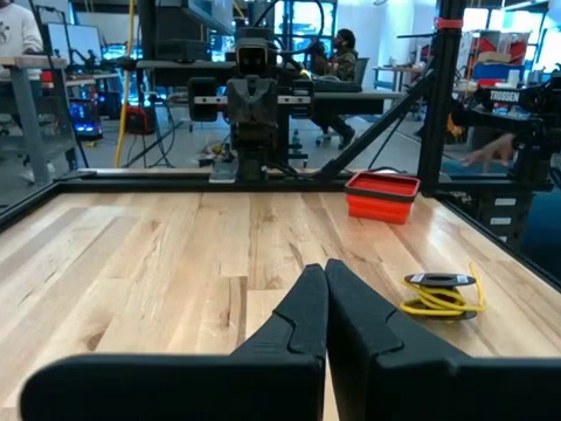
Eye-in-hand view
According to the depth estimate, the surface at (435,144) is 29.4 inches from the camera.
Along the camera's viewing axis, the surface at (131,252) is 20.7 inches out.
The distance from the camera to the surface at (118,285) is 17.6 inches.
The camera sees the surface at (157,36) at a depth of 41.3 inches.
